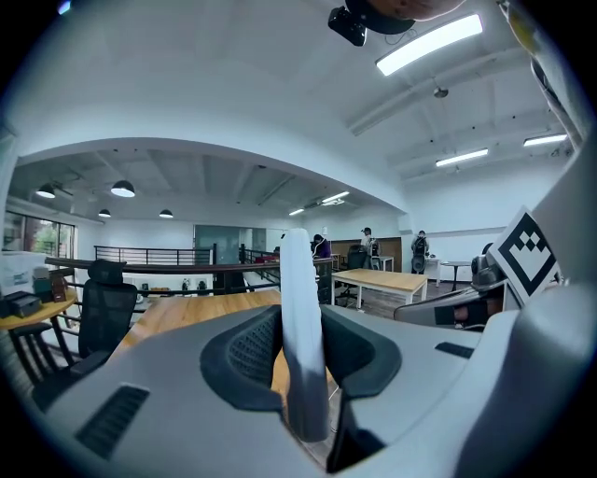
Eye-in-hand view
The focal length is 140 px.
pixel (367, 196) depth value: 2.73 metres
pixel (402, 141) depth value: 2.56 metres
pixel (248, 175) depth value: 4.50 metres
pixel (331, 269) depth value: 1.95 metres
pixel (195, 162) depth value: 3.44 metres
pixel (193, 158) depth value: 3.23 metres
